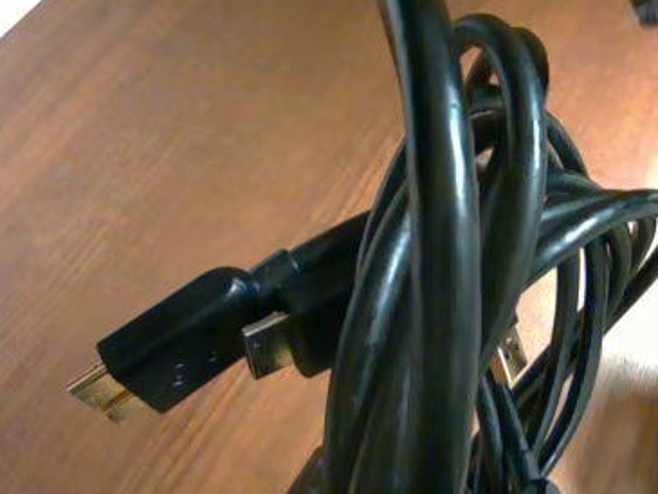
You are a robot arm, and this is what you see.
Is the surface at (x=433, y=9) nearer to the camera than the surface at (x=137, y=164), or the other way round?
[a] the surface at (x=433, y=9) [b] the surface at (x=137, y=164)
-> a
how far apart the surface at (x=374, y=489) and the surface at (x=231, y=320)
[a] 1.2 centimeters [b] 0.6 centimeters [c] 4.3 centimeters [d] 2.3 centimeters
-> c
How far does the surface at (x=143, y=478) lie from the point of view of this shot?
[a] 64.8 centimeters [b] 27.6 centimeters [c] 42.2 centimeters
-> c
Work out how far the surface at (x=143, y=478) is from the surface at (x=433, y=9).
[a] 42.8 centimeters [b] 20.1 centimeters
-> a
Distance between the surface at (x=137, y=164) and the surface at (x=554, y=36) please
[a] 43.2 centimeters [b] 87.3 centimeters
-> a
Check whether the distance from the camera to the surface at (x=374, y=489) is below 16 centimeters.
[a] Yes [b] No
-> a
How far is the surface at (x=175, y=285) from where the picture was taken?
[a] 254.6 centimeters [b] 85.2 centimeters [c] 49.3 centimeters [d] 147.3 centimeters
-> c
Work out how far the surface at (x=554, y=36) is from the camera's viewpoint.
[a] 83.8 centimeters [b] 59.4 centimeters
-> b
